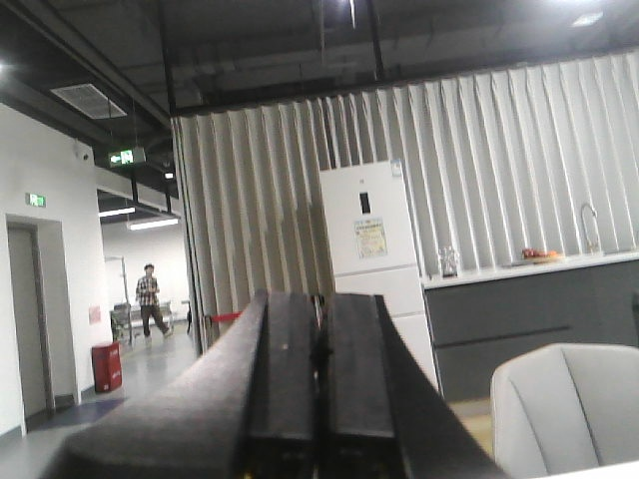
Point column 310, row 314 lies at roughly 10.6 centimeters from the camera.
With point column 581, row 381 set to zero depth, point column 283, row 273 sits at 299.1 centimeters.
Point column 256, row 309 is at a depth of 10.5 centimeters.
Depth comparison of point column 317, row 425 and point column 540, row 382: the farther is point column 540, row 382.
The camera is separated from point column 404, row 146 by 412.7 centimeters.
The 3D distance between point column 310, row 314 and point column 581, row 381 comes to 122.9 centimeters.
